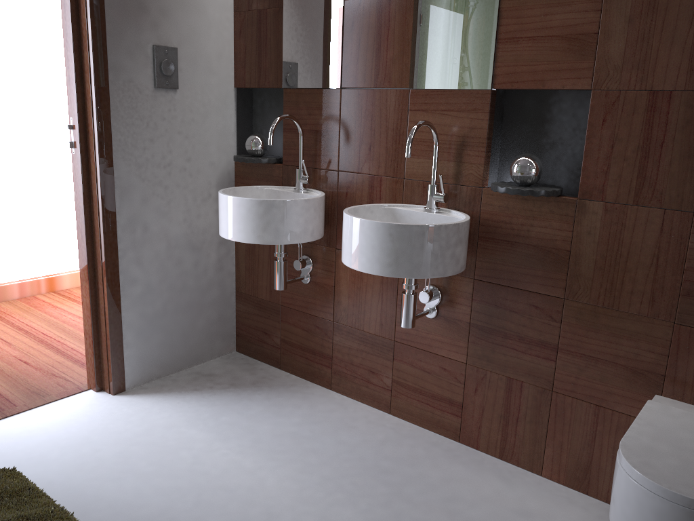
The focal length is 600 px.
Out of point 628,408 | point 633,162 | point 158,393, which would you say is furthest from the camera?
point 158,393

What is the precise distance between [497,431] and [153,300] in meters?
1.50

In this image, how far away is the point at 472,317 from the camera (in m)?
2.12

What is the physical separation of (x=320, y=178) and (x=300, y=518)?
1.29m

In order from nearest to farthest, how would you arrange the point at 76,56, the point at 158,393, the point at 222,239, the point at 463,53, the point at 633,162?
the point at 633,162 → the point at 463,53 → the point at 76,56 → the point at 158,393 → the point at 222,239

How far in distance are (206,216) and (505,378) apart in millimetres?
1478

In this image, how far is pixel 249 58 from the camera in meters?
2.61

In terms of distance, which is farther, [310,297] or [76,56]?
[310,297]

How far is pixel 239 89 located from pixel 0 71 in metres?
1.63

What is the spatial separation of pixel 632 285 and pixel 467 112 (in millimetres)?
755

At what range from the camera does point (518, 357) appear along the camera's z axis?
2.03 meters

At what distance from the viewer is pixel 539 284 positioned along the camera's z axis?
6.38 ft

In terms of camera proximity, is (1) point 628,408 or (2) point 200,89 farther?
(2) point 200,89

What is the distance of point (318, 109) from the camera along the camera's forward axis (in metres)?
2.41

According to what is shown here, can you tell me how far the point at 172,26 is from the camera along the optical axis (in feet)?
7.93

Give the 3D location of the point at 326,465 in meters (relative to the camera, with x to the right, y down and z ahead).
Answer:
(-0.07, 0.71, 2.07)

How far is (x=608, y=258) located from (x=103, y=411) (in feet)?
6.35

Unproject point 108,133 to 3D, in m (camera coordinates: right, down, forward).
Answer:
(-0.91, -0.48, 2.29)

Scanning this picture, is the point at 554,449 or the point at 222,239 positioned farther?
the point at 222,239

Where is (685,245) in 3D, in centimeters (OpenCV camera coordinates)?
(93, -4, 166)

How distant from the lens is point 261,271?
9.16 ft

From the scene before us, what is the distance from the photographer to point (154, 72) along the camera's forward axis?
2385 mm

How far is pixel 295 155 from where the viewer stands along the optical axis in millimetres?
2538
